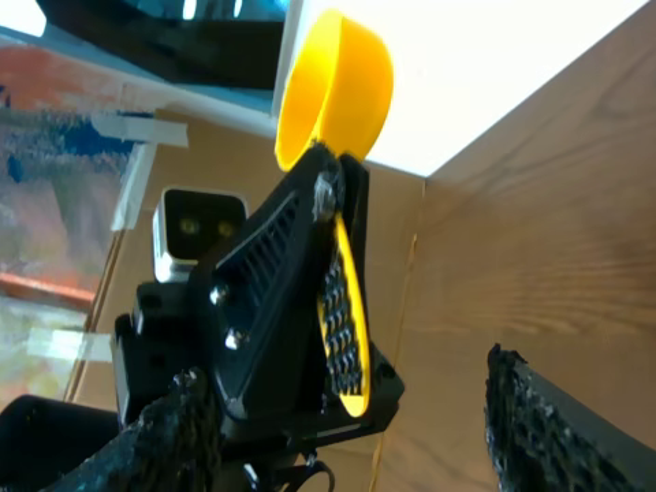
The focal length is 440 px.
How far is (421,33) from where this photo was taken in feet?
1.902

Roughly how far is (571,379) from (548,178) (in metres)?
0.250

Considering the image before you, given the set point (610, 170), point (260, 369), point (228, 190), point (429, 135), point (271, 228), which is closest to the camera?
point (260, 369)

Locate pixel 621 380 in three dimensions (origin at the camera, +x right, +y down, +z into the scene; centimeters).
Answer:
(25.5, 11.7, 37.9)

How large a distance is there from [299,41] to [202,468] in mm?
688

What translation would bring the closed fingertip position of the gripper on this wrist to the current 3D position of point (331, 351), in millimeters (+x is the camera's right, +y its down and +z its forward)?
(0, -5, 27)

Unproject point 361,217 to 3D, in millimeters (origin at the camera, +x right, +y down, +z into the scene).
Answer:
(10, -8, 132)

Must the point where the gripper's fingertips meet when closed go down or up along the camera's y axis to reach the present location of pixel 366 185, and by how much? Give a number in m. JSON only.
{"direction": "up", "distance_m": 0.052}

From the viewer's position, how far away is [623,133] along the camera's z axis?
17.55 inches

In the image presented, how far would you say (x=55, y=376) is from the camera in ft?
2.615

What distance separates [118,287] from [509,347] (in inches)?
27.10

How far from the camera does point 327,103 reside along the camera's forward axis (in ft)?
0.490

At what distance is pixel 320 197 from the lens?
0.127 m

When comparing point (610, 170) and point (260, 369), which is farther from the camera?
point (610, 170)

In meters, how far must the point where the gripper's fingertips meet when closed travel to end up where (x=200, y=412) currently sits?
0.028

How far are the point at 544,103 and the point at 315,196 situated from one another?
1.926ft

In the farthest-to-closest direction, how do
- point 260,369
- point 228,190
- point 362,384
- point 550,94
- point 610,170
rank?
point 228,190 > point 550,94 > point 610,170 > point 260,369 > point 362,384

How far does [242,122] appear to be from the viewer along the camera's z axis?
3.105 ft

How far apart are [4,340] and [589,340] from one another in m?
0.912

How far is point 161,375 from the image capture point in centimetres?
14.9

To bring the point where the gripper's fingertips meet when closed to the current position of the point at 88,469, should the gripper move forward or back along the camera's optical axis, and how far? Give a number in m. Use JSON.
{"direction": "back", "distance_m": 0.033}

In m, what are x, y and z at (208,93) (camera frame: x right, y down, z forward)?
(-0.253, -0.323, 0.939)

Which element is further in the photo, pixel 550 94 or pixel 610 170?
pixel 550 94

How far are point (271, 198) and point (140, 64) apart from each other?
0.919m

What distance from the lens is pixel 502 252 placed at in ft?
2.029

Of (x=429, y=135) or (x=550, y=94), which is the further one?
(x=429, y=135)

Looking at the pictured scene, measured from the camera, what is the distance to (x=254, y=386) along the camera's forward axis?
127 millimetres
